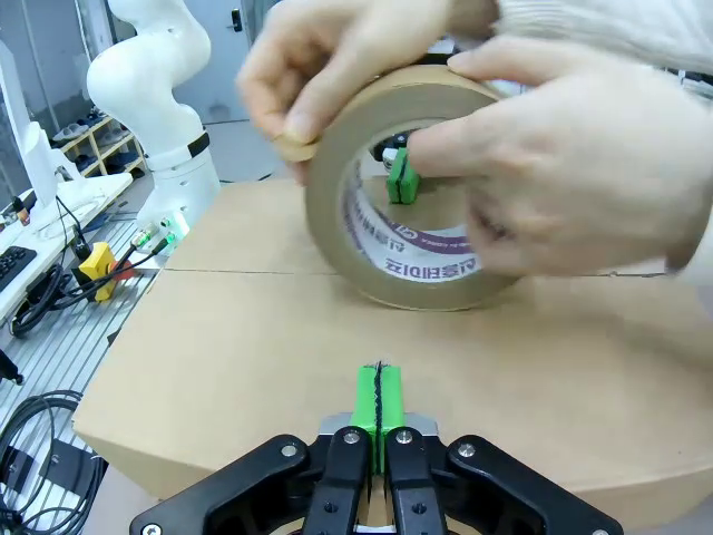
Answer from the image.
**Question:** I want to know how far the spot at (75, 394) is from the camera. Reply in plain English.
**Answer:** Looking through the camera, the spot at (75, 394) is about 45.3 cm away.

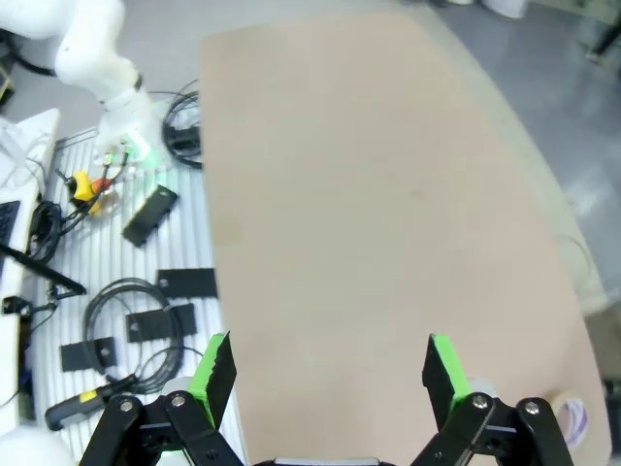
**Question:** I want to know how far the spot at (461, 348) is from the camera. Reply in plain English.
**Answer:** Looking through the camera, the spot at (461, 348) is about 48.0 cm away.

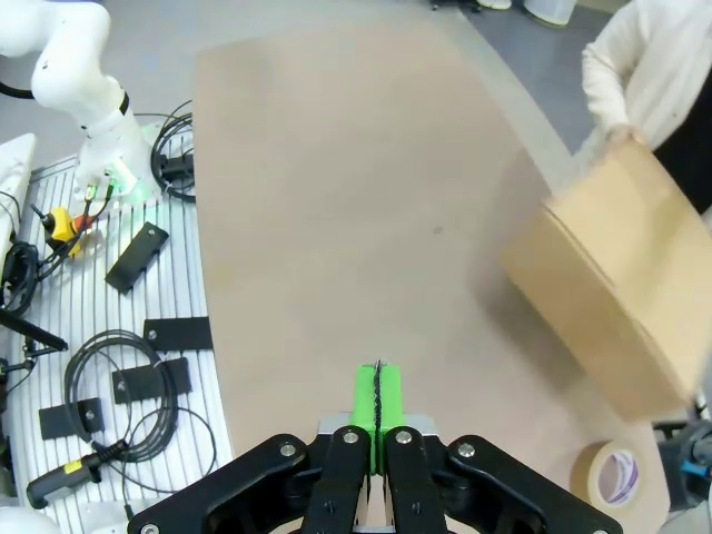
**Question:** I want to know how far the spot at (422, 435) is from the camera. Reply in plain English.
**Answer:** Looking through the camera, the spot at (422, 435) is about 10.6 cm away.

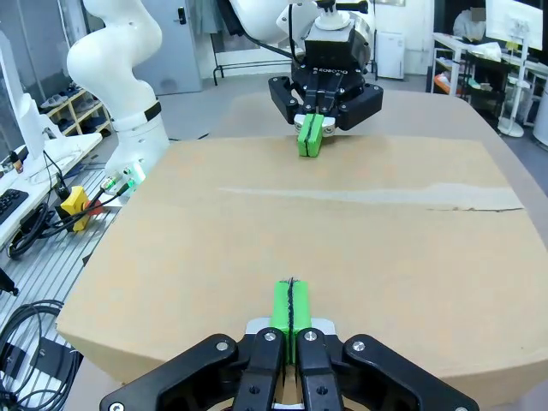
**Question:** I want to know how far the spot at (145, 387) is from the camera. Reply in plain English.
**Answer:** Looking through the camera, the spot at (145, 387) is about 7.9 cm away.

